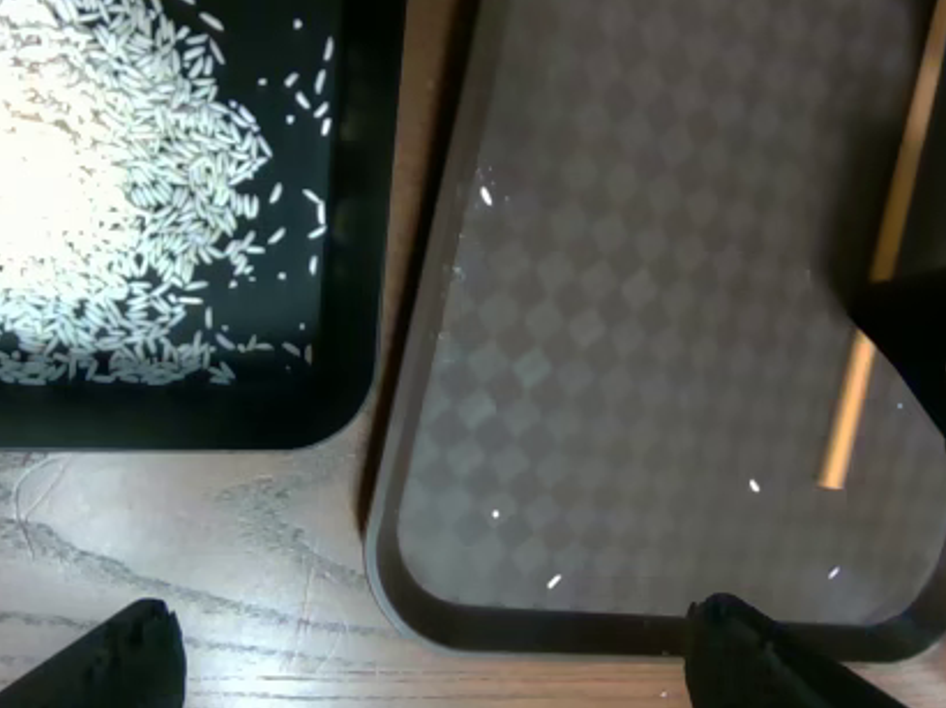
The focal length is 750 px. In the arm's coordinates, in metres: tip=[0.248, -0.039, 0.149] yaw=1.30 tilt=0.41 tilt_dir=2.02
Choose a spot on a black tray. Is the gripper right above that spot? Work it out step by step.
Black tray: at (291, 402)
Spot straight below the gripper: (278, 400)
Error right in the picture ≈ 0.005 m
Error up in the picture ≈ -0.003 m
Picture right, in the arm's axes = (cos(yaw), sin(yaw)) = (cos(1.30), sin(1.30)) = (0.267, 0.964)
Picture up, in the arm's axes = (-sin(yaw), cos(yaw)) = (-0.964, 0.267)
Move = error right · picture right + error up · picture up = 0.005 · (0.267, 0.964) + (-0.003) · (-0.964, 0.267) = (0.004, 0.004) m
New position = tip + move = (0.248, -0.039) + (0.004, 0.004) = (0.252, -0.035) m
Distance to move = √(0.004² + 0.004²) = 0.006 m
Lined up (within 0.02 m)? 0.006 < 0.02, so yes
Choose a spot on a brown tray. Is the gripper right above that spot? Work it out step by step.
Brown tray: at (686, 104)
Spot straight below the gripper: (278, 400)
Error right in the picture ≈ 0.144 m
Error up in the picture ≈ 0.096 m
Picture right, in the arm's axes = (cos(yaw), sin(yaw)) = (cos(1.30), sin(1.30)) = (0.267, 0.964)
Picture up, in the arm's axes = (-sin(yaw), cos(yaw)) = (-0.964, 0.267)
Move = error right · picture right + error up · picture up = 0.144 · (0.267, 0.964) + 0.096 · (-0.964, 0.267) = (-0.054, 0.164) m
New position = tip + move = (0.248, -0.039) + (-0.054, 0.164) = (0.194, 0.125) m
Distance to move = √((-0.054)² + 0.164²) = 0.173 m
Lined up (within 0.02 m)? 0.173 ≥ 0.02, so no
